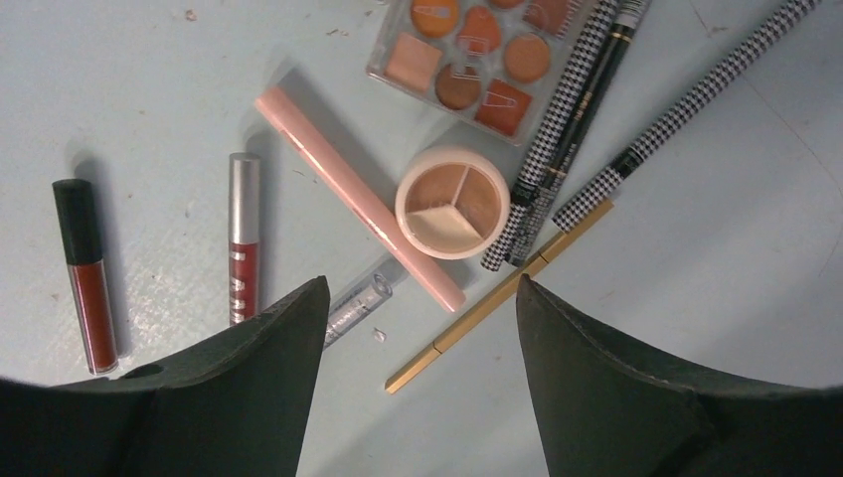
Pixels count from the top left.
### From the camera's view, which side of the makeup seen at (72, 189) should I push, left or right, to slide it toward the round compact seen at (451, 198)?
Left

### If the pale pink tube and the makeup were swept rightward together in the camera's view, which of the makeup or the pale pink tube would be at the back, liable to be bumped from behind?
The makeup

### Reading the image from its top edge downward, does the pale pink tube come after the round compact?
No

### If the image is rotated 180 degrees, which side of the pale pink tube does the round compact end up on: left or right?
Left

